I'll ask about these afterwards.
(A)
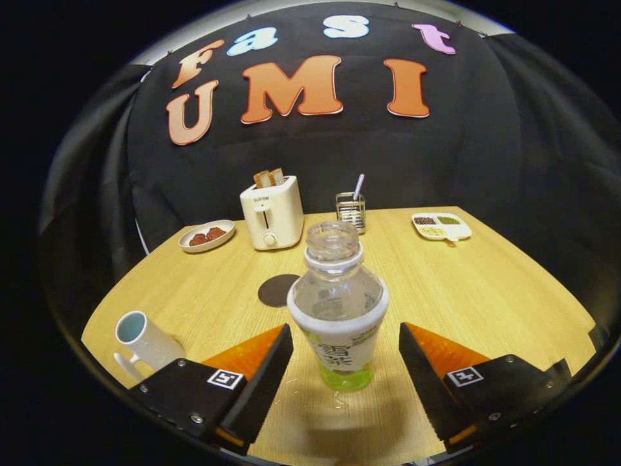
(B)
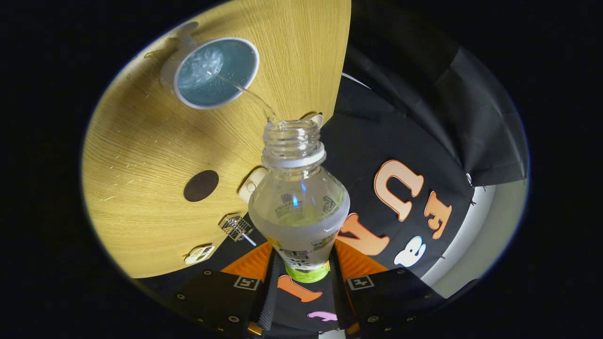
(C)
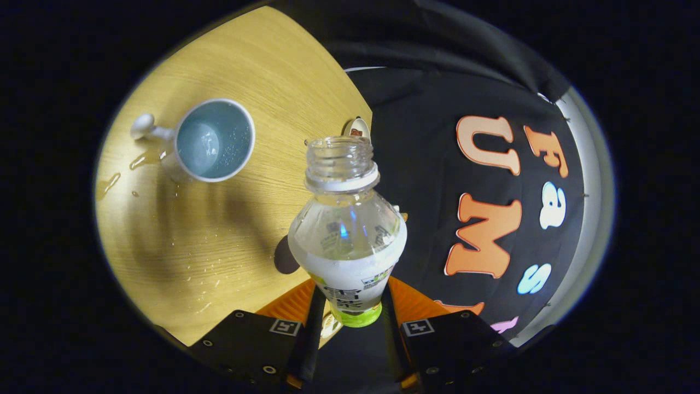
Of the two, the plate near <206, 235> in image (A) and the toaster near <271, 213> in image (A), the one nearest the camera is the toaster.
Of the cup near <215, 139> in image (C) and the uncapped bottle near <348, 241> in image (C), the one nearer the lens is the uncapped bottle.
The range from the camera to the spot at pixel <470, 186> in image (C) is 0.577 m.
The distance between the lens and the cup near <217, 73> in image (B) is 0.120 m.
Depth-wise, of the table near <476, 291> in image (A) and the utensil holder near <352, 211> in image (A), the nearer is the table.
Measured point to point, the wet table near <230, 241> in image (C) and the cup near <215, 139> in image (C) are 0.152 m apart.
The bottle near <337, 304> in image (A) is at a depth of 0.101 m.
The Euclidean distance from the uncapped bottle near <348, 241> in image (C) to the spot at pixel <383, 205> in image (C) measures 0.026 m.
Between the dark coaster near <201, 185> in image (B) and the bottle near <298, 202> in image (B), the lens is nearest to the bottle.
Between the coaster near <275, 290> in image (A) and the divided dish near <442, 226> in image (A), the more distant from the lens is the divided dish.
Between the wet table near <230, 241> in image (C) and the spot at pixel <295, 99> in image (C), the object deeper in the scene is the spot at pixel <295, 99> in image (C).
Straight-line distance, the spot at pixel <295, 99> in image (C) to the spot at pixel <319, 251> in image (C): 0.365 m.
